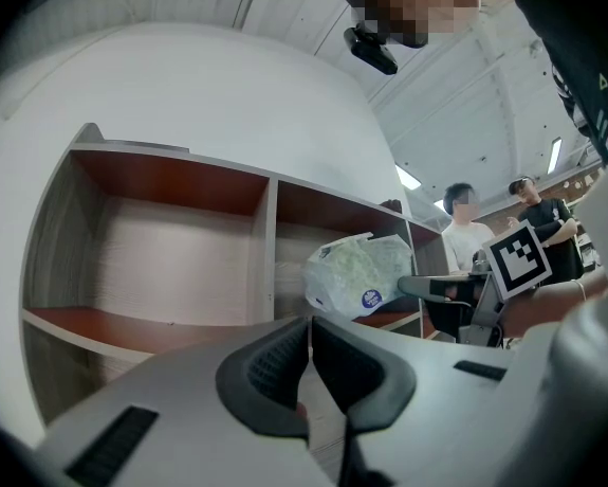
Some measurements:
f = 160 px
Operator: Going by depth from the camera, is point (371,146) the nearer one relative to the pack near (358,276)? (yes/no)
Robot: no
